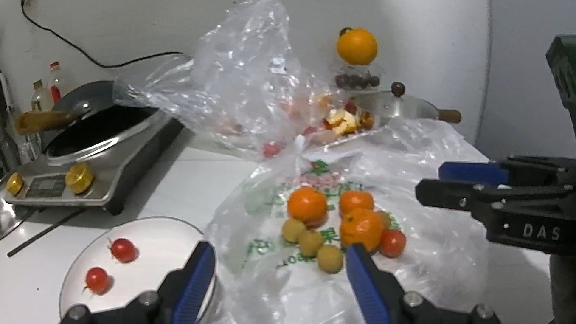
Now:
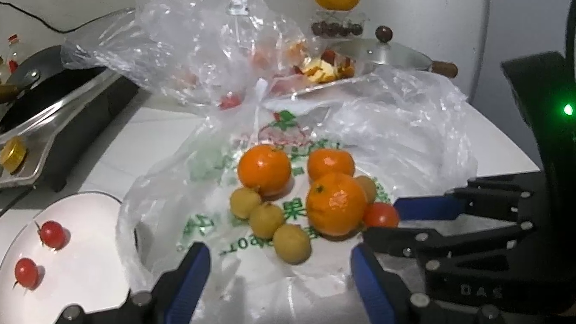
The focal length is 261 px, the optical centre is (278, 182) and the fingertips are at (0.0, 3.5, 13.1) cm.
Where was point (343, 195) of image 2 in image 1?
[367, 223]
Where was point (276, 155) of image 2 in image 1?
[317, 195]
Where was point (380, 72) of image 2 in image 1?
[393, 123]
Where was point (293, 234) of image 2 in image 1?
[331, 251]
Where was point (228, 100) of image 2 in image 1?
[271, 148]
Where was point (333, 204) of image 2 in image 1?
[360, 229]
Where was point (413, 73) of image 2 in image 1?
[420, 121]
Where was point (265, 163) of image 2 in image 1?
[310, 201]
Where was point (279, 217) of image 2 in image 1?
[320, 239]
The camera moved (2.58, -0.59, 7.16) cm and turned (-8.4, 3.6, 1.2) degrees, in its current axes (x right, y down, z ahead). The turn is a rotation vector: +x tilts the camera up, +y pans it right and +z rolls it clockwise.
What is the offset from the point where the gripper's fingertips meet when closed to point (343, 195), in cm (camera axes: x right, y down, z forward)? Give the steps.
Match in image 1: (367, 223)
Lens distortion: too large to triangulate
Depth ≈ 17.1 cm
Right of the camera = (x − centre x) × depth / focal length = (343 − 278) × 17.1 / 261 = 4.3 cm
Down from the camera = (y − centre y) × depth / focal length = (195 − 182) × 17.1 / 261 = 0.9 cm
From the fingertips = (right, down, depth) − fingertips = (4.3, 0.9, 17.1) − (0.0, 3.5, 13.1) = (4.3, -2.6, 4.0) cm
Would closing now pinch that exact spot? no
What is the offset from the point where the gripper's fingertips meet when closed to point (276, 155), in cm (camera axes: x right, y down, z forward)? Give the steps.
Match in image 1: (317, 195)
Lens distortion: small
Without the rotation = (317, 195) rotated by (8.4, -3.6, -1.2) degrees = (300, 156)
Disparity in x = 300 − 276 = 24 px
Pixels from centre = 300 − 278 = 22 px
Depth = (focal length × move right − pixels from centre × move ahead) / disparity = (261 × 2.58 − 22 × 7.16) / 24 = (673.38 − 157.52) / 24 = 515.86 / 24 = 21.5 cm
Right of the camera = (x − centre x) × depth / focal length = (276 − 278) × 21.5 / 261 = -0.2 cm
Down from the camera = (y − centre y) × depth / focal length = (155 − 182) × 21.5 / 261 = -2.2 cm
From the fingertips = (right, down, depth) − fingertips = (-0.2, -2.2, 21.5) − (0.0, 3.5, 13.1) = (-0.2, -5.7, 8.4) cm
Would closing now pinch that exact spot? no
